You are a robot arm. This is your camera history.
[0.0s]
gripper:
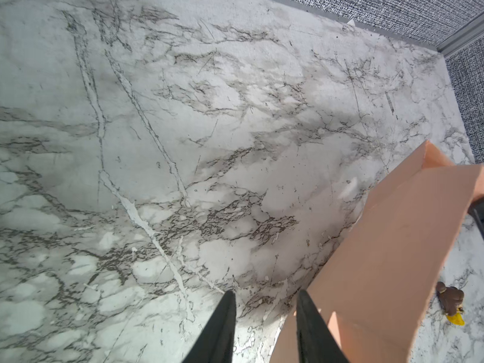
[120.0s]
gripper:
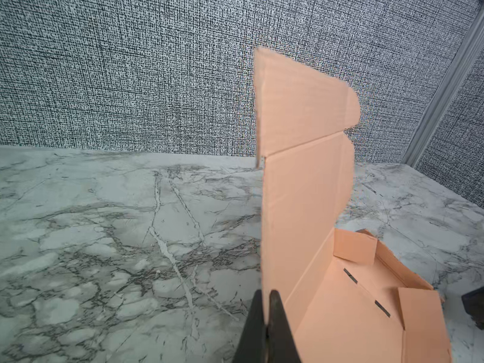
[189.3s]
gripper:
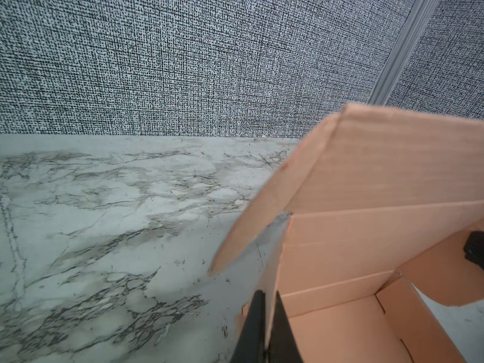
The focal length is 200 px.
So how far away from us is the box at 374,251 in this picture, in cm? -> 12.0 cm
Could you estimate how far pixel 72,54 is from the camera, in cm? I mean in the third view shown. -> 35.0 cm
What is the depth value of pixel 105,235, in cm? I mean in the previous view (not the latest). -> 27.5 cm
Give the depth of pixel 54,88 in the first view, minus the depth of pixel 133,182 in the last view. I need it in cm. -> -9.3 cm
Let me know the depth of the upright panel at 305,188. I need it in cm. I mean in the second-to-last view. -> 11.4 cm
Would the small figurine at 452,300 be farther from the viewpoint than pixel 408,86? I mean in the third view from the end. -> no
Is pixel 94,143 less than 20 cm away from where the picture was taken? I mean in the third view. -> no
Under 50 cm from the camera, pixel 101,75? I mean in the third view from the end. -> yes
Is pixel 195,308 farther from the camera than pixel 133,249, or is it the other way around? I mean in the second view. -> pixel 133,249
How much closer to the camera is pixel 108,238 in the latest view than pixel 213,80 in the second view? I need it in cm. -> 25.9 cm
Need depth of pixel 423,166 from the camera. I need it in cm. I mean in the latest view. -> 6.0 cm
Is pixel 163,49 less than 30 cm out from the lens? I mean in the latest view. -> no
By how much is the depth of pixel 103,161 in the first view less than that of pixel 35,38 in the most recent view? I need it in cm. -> 12.8 cm
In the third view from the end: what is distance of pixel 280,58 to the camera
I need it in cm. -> 29.8 cm
